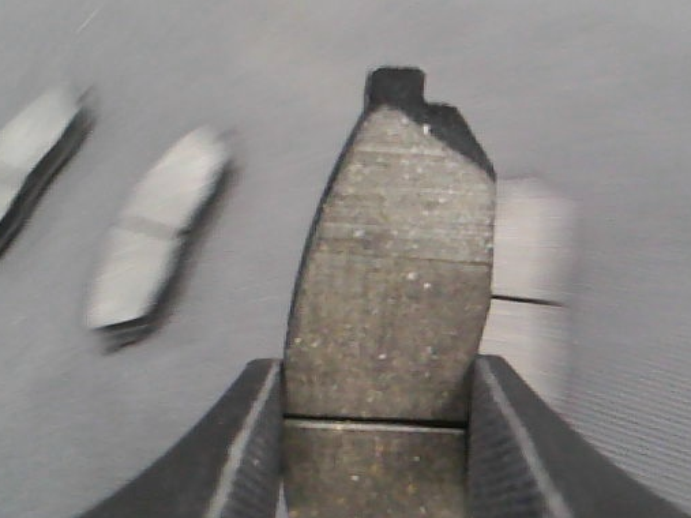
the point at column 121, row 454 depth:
28 cm
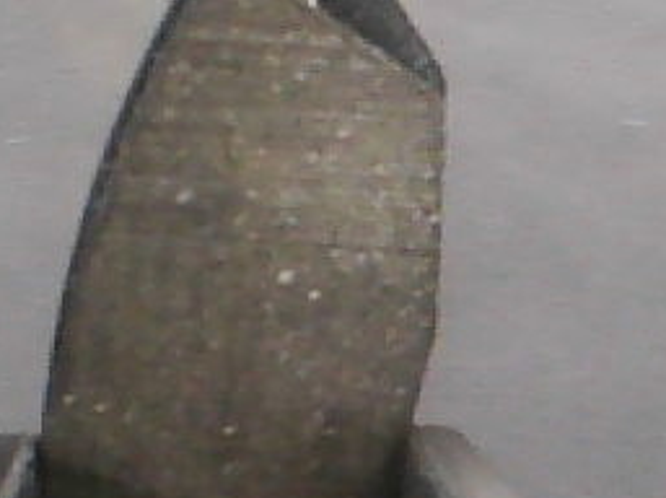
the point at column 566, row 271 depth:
46 cm
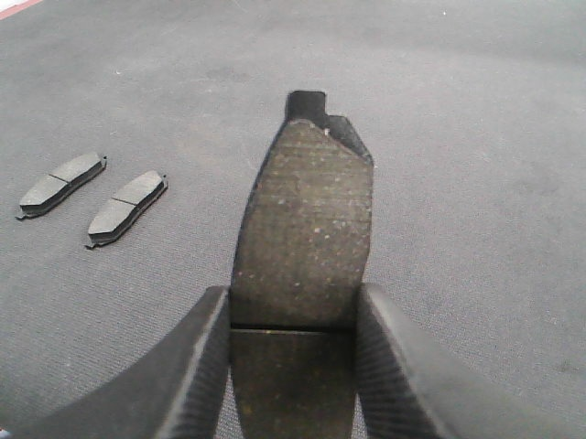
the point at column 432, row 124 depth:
58 cm
